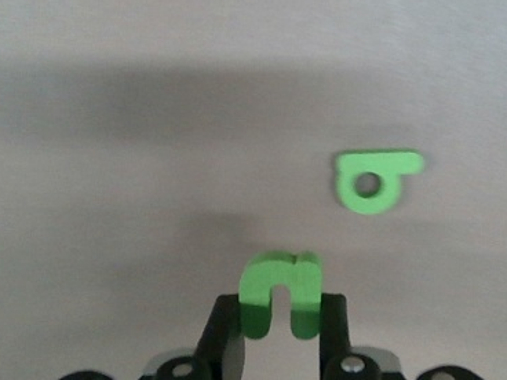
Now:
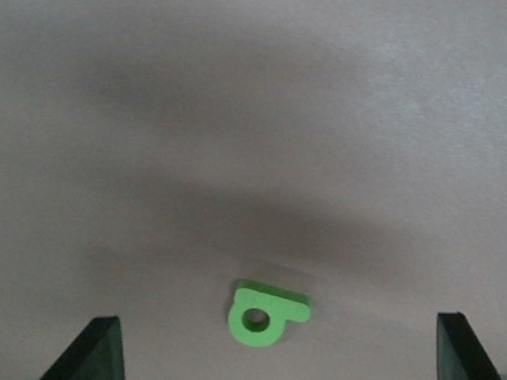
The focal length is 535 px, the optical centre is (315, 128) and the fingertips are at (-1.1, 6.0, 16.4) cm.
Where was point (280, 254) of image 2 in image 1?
[370, 113]
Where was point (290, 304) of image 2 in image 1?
[398, 158]
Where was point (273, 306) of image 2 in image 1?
[381, 164]
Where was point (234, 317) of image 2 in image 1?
[345, 188]
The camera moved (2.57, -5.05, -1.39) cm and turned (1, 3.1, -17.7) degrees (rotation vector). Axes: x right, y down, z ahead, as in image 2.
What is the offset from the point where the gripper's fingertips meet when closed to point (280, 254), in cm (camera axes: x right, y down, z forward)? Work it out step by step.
Same point in image 1: (370, 113)
Lens distortion: small
Corrected for the turn = (370, 113) rotated by (-1, -3.1, 17.7) degrees = (342, 135)
Disparity in y = 135 - 254 = -119 px
Pixels from centre = 135 - 128 = 7 px
Depth = (focal length * move down - pixels from centre * move ahead) / disparity = (535 * (-5.05) - 7 * (-1.39)) / (-119) = (-2701.75 - (-9.73)) / (-119) = -2692.02 / (-119) = 22.6 cm
Right of the camera = (x - centre x) * depth / focal length = (280 - 315) * 22.6 / 535 = -1.5 cm
Down from the camera = (y - centre y) * depth / focal length = (254 - 128) * 22.6 / 535 = 5.3 cm
Offset = (right, down, depth) - fingertips = (-1.5, 5.3, 22.6) - (-1.1, 6.0, 16.4) = (-0.4, -0.7, 6.2) cm
Between the fingers? no
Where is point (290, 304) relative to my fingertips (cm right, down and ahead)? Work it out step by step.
Same point in image 1: (398, 158)
Lens distortion: small
Corrected for the turn = (398, 158) rotated by (-1, -3.1, 17.7) degrees = (355, 186)
Disparity in y = 186 - 304 = -118 px
Pixels from centre = 186 - 128 = 58 px
Depth = (focal length * move down - pixels from centre * move ahead) / disparity = (535 * (-5.05) - 58 * (-1.39)) / (-118) = (-2701.75 - (-80.62)) / (-118) = -2621.13 / (-118) = 22.2 cm
Right of the camera = (x - centre x) * depth / focal length = (290 - 315) * 22.2 / 535 = -1.0 cm
Down from the camera = (y - centre y) * depth / focal length = (304 - 128) * 22.2 / 535 = 7.3 cm
Offset = (right, down, depth) - fingertips = (-1.0, 7.3, 22.2) - (-1.1, 6.0, 16.4) = (0.1, 1.3, 5.8) cm
Between the fingers? no
